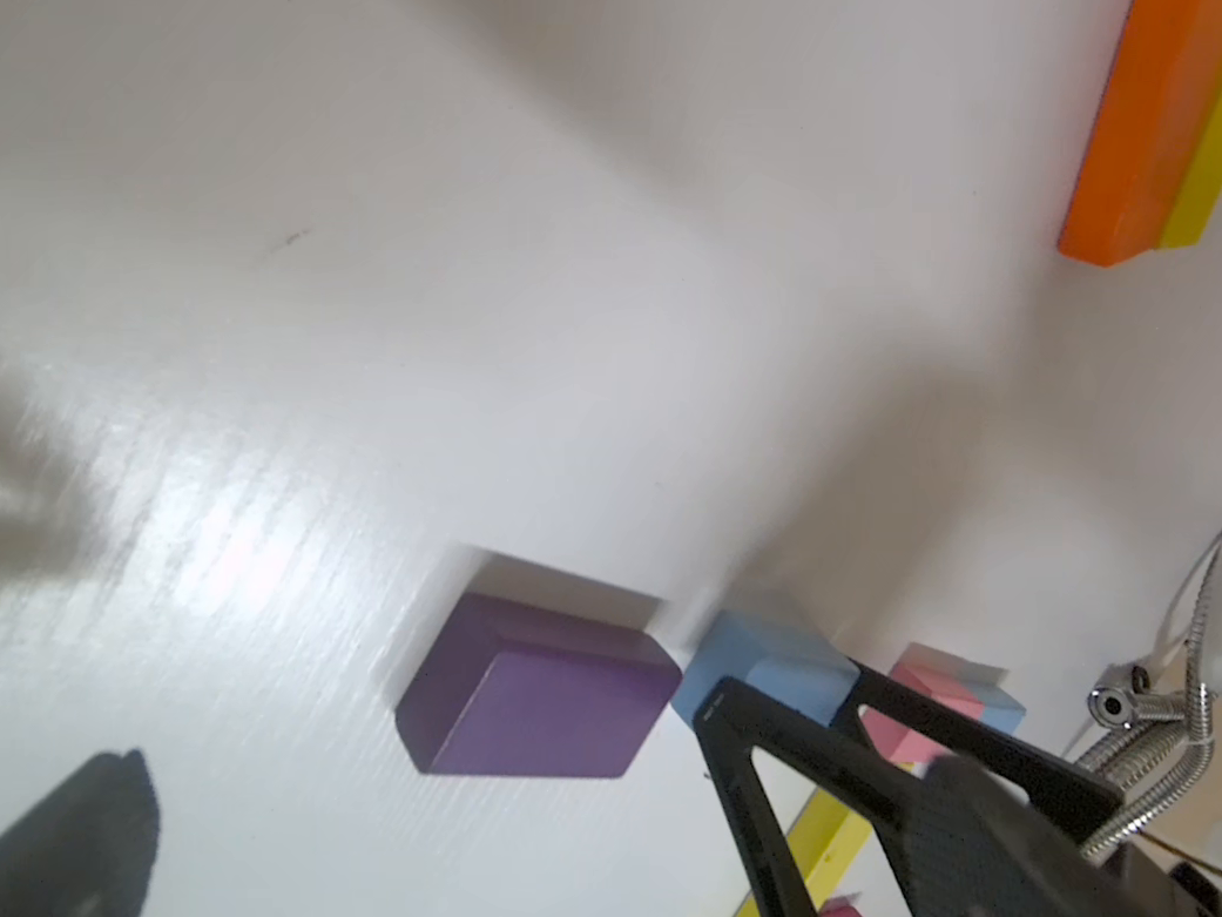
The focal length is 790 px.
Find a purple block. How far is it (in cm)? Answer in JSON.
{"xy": [540, 693], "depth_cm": 15.2}
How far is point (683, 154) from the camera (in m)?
0.137
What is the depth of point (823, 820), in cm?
28.6
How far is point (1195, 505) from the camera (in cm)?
43.1
